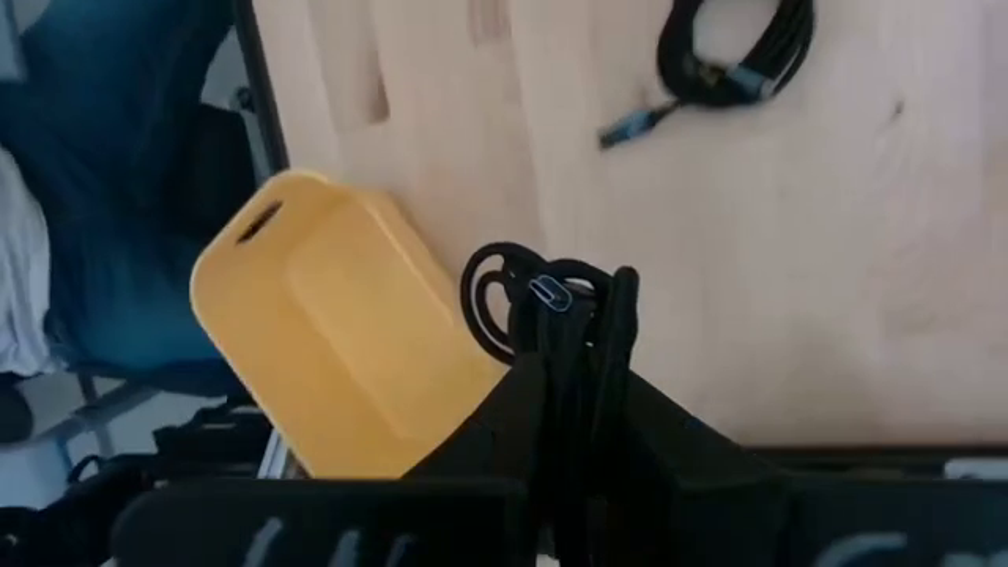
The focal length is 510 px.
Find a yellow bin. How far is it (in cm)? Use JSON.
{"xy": [326, 298], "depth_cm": 39.3}
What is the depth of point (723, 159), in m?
0.295
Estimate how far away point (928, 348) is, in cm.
28.3
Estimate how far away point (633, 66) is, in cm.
29.9
